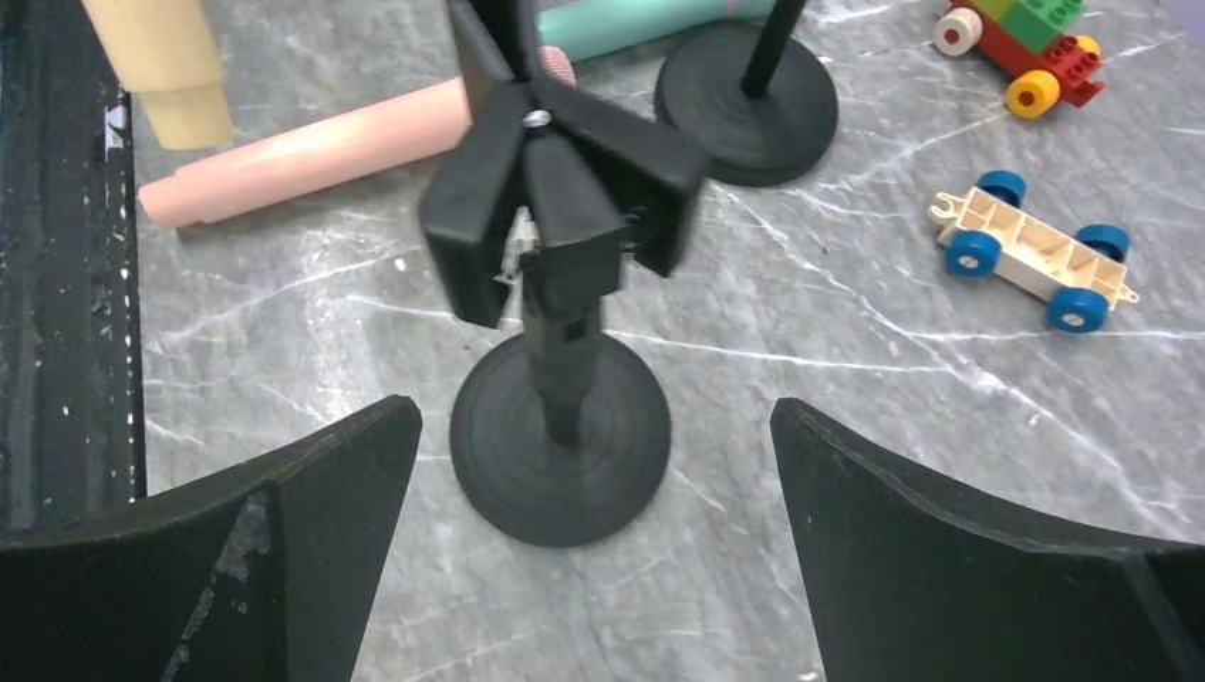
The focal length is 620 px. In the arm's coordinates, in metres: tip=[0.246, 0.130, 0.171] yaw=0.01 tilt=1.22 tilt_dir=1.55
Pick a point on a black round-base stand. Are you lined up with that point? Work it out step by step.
Black round-base stand: pixel (559, 428)
Going straight down, the gripper lands at: (576, 488)
Offset right in the picture ~ -0.009 m
Offset up in the picture ~ 0.024 m
Picture right, in the arm's axes = (cos(yaw), sin(yaw)) = (cos(0.01), sin(0.01)) = (1.000, 0.010)
Picture up, in the arm's axes = (-sin(yaw), cos(yaw)) = (-0.010, 1.000)
Move = offset right * picture right + offset up * picture up = -0.009 * (1.000, 0.010) + 0.024 * (-0.010, 1.000) = (-0.009, 0.024) m
Goal = tip + move = (0.246, 0.130) + (-0.009, 0.024) = (0.237, 0.154) m
Length of the move = sqrt((-0.009)**2 + 0.024**2) = 0.026 m
Lined up (within 0.02 m)? 0.026 >= 0.02, so no
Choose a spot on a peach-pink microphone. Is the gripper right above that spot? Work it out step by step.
Peach-pink microphone: pixel (320, 149)
Going straight down, the gripper lands at: (576, 488)
Offset right in the picture ~ -0.140 m
Offset up in the picture ~ 0.169 m
Picture right, in the arm's axes = (cos(yaw), sin(yaw)) = (cos(0.01), sin(0.01)) = (1.000, 0.010)
Picture up, in the arm's axes = (-sin(yaw), cos(yaw)) = (-0.010, 1.000)
Move = offset right * picture right + offset up * picture up = -0.140 * (1.000, 0.010) + 0.169 * (-0.010, 1.000) = (-0.142, 0.168) m
Goal = tip + move = (0.246, 0.130) + (-0.142, 0.168) = (0.104, 0.298) m
Length of the move = sqrt((-0.142)**2 + 0.168**2) = 0.220 m
Lined up (within 0.02 m)? 0.220 >= 0.02, so no
